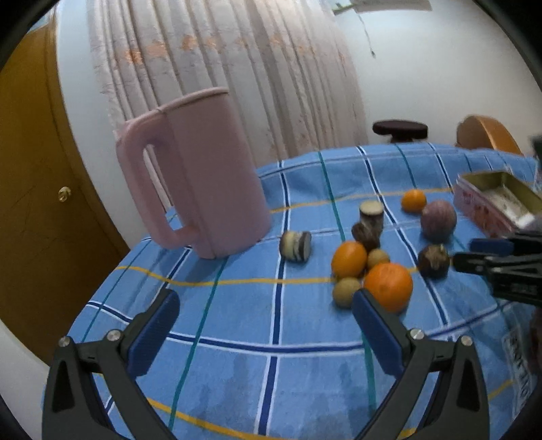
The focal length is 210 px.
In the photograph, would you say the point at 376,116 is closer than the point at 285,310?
No

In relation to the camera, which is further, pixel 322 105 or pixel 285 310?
pixel 322 105

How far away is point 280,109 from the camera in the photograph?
3.795ft

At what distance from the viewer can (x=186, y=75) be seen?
69.8 centimetres

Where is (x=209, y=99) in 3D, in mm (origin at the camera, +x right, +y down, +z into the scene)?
(-63, -151, 196)

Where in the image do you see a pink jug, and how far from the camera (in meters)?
[196, 173], 0.225 meters

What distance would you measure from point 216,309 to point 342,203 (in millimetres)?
235

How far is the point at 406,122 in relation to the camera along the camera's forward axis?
5.228 feet

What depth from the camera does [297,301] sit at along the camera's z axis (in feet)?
0.618

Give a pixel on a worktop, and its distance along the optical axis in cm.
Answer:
(237,322), 18.4 cm

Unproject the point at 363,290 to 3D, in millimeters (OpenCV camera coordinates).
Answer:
(52, 31, 96)

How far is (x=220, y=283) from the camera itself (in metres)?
0.235

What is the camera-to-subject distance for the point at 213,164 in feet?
0.754

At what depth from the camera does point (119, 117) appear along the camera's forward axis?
52.4cm

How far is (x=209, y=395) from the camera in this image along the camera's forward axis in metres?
0.124

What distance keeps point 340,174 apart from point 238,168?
178 millimetres

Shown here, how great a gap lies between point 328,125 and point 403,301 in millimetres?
1726

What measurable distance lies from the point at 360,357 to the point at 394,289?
5.9 cm

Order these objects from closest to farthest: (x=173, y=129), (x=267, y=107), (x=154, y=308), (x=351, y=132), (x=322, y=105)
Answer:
(x=154, y=308)
(x=173, y=129)
(x=267, y=107)
(x=322, y=105)
(x=351, y=132)
